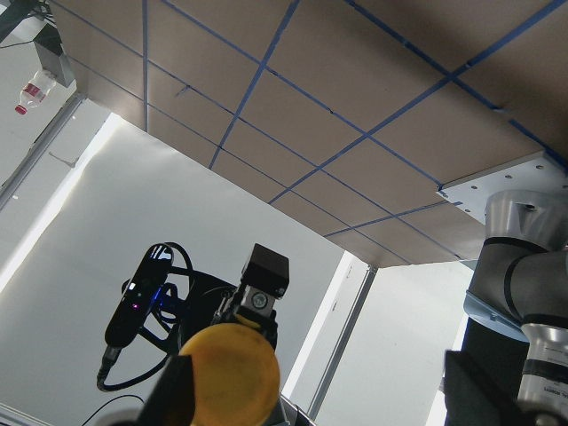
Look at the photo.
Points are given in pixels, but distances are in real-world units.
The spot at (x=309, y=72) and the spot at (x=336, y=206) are 54.6 centimetres apart.
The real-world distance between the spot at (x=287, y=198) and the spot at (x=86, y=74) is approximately 69.3 centimetres.
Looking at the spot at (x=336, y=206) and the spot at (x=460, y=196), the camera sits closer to the spot at (x=460, y=196).
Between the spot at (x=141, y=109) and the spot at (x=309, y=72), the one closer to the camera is the spot at (x=309, y=72).
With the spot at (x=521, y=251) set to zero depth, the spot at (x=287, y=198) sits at 65.4 centimetres.
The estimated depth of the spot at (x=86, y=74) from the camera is 118.9 centimetres.
